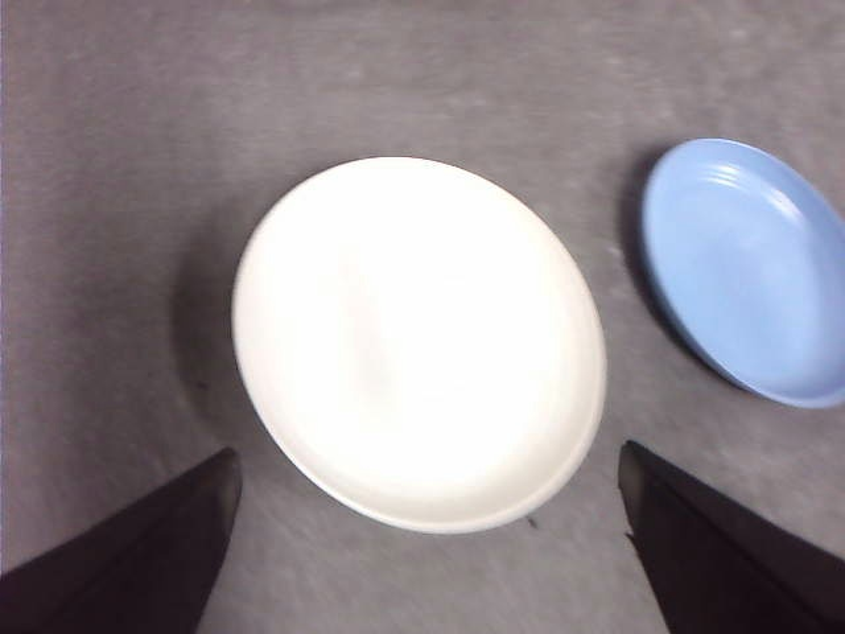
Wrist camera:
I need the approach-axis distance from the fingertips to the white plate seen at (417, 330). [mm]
211 millimetres
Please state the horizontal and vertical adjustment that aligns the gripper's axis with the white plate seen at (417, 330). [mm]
left 9 millimetres / down 55 millimetres
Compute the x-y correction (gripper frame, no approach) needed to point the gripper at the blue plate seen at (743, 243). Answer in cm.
right 23.2 centimetres / down 3.5 centimetres
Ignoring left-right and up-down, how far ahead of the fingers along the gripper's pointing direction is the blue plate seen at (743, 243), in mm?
337 millimetres
